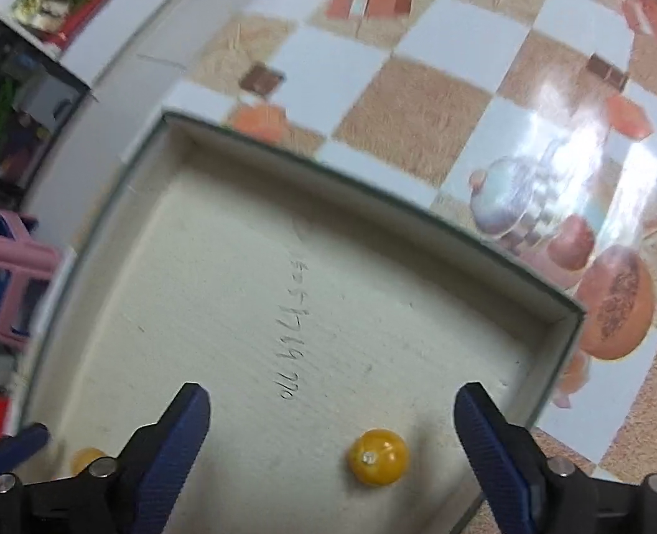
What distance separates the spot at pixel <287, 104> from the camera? 19.7 centimetres.
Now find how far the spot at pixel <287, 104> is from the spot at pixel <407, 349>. 14.3 centimetres.
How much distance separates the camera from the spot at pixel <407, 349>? 14.8 centimetres.
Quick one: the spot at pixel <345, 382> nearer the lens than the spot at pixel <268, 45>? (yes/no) Yes.
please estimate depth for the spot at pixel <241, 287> 17.3 centimetres.
